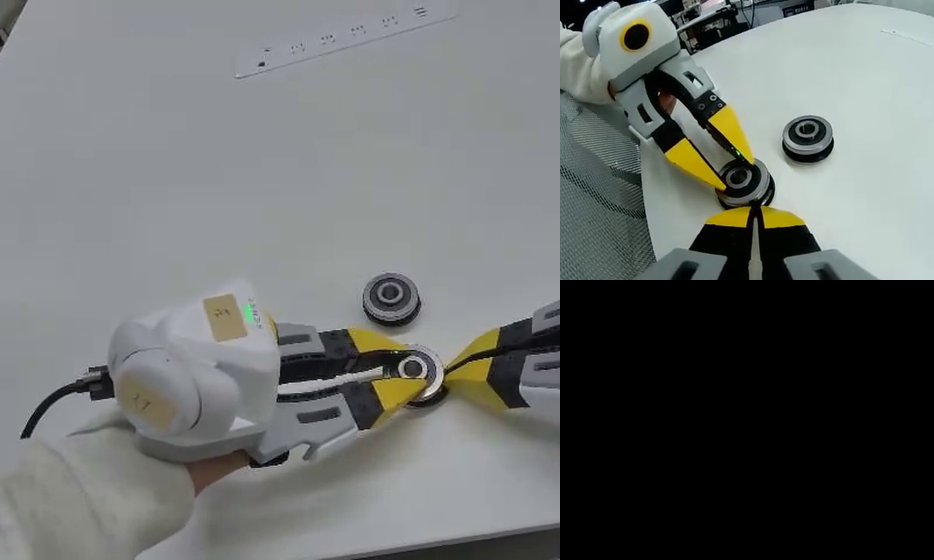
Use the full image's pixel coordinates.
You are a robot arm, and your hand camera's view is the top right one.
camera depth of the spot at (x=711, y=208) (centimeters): 14.2
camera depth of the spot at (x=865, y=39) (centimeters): 29.0
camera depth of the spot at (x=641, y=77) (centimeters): 13.9
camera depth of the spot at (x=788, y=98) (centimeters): 21.6
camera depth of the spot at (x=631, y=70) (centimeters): 12.1
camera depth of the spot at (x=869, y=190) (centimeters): 10.8
